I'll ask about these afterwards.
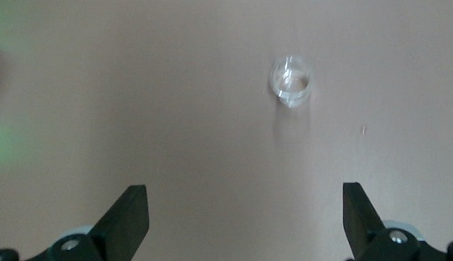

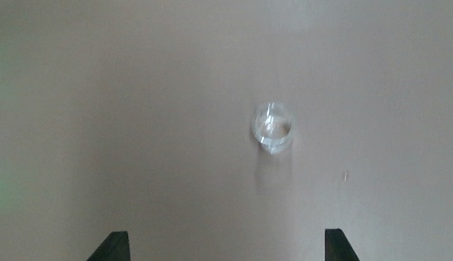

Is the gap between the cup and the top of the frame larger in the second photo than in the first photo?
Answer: yes
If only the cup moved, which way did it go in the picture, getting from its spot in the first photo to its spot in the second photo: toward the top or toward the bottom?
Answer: toward the bottom
